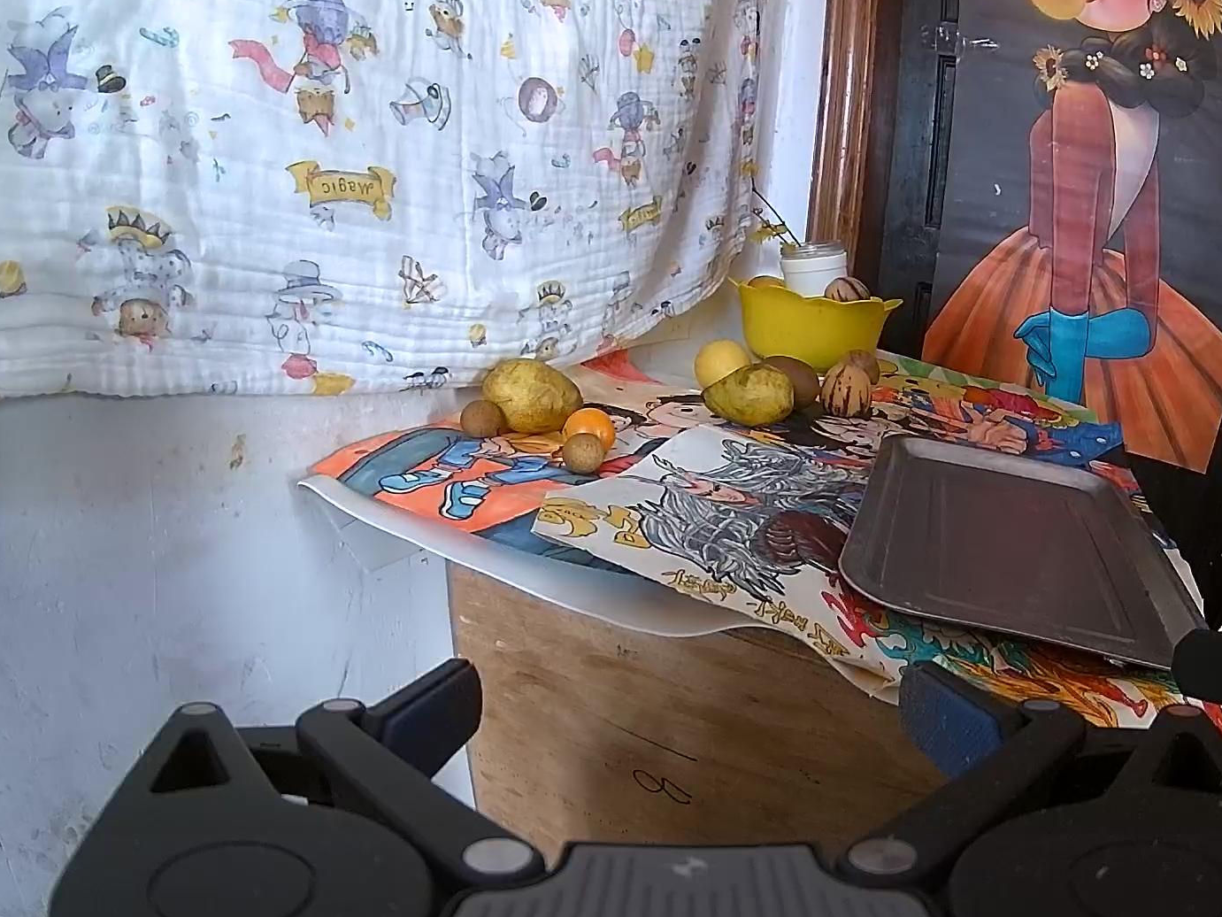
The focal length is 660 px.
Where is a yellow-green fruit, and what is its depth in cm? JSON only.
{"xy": [531, 395], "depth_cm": 43.8}
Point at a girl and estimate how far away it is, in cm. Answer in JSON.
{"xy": [1110, 203], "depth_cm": 85.2}
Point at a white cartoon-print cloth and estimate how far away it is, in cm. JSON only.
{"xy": [332, 114], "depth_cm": 26.4}
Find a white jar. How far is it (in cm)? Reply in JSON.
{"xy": [814, 265], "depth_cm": 72.4}
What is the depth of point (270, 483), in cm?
32.6
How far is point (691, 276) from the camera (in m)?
0.68
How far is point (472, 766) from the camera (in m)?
0.58
